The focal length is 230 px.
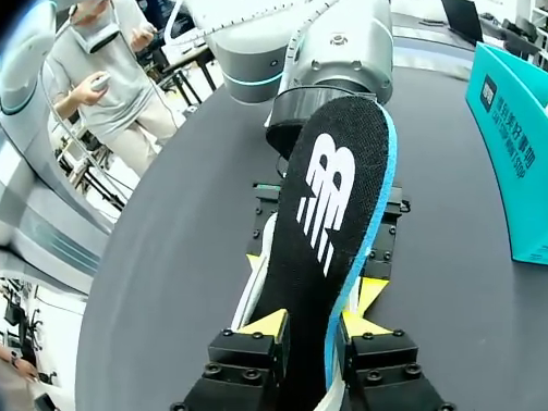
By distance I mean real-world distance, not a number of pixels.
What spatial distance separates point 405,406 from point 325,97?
0.14 metres

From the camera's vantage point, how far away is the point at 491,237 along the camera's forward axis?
0.554 feet

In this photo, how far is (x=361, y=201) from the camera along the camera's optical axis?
78 millimetres

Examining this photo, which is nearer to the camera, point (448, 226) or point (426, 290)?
point (426, 290)

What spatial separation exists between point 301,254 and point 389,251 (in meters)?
0.09

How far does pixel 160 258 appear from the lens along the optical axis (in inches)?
11.92

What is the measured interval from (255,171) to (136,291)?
25.9cm

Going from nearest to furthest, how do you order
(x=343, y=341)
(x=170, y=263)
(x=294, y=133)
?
(x=343, y=341) < (x=294, y=133) < (x=170, y=263)

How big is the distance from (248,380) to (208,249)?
236mm

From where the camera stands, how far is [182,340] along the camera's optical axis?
222mm

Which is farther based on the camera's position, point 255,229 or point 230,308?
point 230,308

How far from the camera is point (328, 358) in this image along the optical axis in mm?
86

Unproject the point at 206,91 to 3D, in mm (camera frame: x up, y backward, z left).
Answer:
(1457, -2604, 914)

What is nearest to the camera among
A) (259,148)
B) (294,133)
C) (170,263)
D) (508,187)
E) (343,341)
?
(343,341)

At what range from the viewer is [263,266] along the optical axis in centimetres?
15.3

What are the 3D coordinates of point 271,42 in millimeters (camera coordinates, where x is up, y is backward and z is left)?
(180, -206, 11)

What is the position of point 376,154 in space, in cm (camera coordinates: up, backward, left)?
(1.9, -7.4, -3.6)

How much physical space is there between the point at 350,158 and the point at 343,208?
0.02 meters

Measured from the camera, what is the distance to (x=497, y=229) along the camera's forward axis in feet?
0.56

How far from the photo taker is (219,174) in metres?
0.36

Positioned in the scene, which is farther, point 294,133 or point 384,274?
point 384,274

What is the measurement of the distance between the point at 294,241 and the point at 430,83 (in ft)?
1.67

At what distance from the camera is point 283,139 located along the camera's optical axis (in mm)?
139
